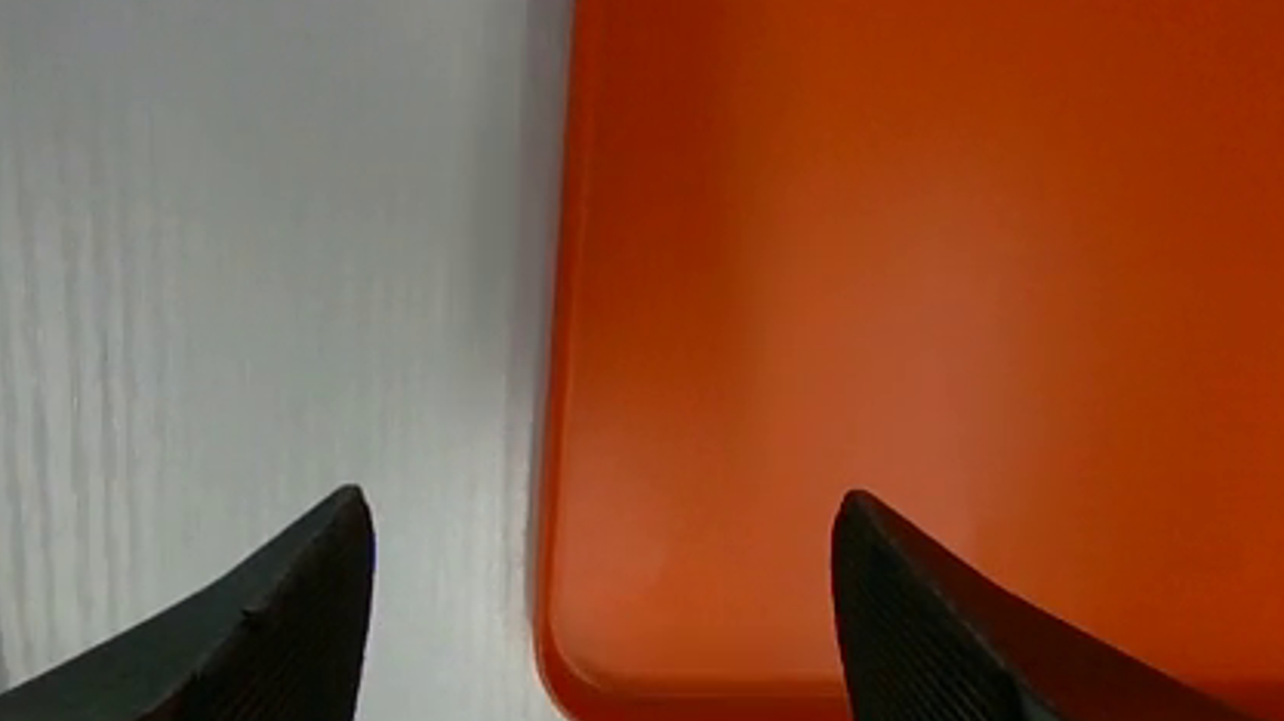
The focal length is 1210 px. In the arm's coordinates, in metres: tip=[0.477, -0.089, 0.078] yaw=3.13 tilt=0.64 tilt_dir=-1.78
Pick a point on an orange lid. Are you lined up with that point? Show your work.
Orange lid: pixel (1088, 158)
Where the gripper would land if lowered vertically: (557, 406)
Offset right in the image ≈ 0.090 m
Offset up in the image ≈ 0.040 m
Image right, in the arm's axes = (cos(yaw), sin(yaw)) = (cos(3.13), sin(3.13)) = (-1.000, 0.012)
Image up, in the arm's axes = (-sin(yaw), cos(yaw)) = (-0.012, -1.000)
Move = offset right · image right + offset up · image up = 0.090 · (-1.000, 0.012) + 0.040 · (-0.012, -1.000) = (-0.090, -0.039) m
Goal = tip + move = (0.477, -0.089) + (-0.090, -0.039) = (0.387, -0.128) m
Length of the move = √((-0.090)² + (-0.039)²) = 0.098 m
Lined up (within 0.02 m)? 0.098 ≥ 0.02, so no
